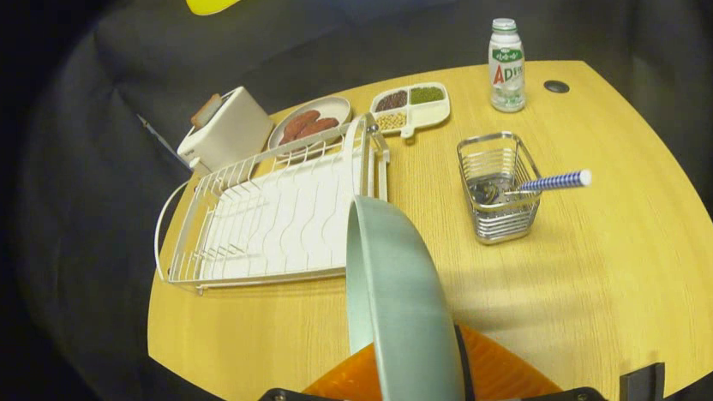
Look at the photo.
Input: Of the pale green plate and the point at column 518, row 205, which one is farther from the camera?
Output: the point at column 518, row 205
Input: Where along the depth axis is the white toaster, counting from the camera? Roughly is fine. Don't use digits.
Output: fifty-two centimetres
